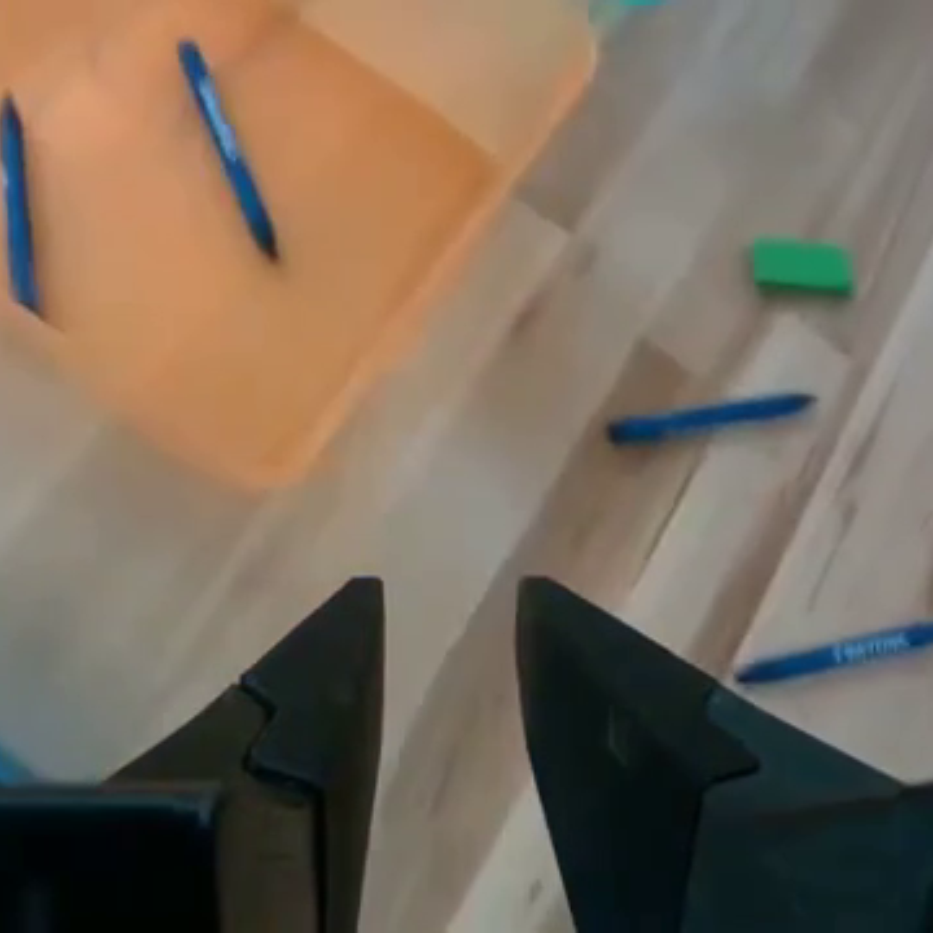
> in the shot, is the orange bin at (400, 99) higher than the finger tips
Yes.
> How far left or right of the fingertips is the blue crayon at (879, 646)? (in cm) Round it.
Maybe 17 centimetres right.
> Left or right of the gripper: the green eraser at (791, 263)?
From what I can see, right.
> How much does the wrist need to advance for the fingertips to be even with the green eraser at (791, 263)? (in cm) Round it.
Roughly 25 centimetres ahead of the tips.
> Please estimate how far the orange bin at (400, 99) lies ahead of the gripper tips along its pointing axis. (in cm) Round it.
That'd be 26 centimetres.
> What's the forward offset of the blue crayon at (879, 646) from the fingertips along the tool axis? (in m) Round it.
Estimated 0.17 metres.
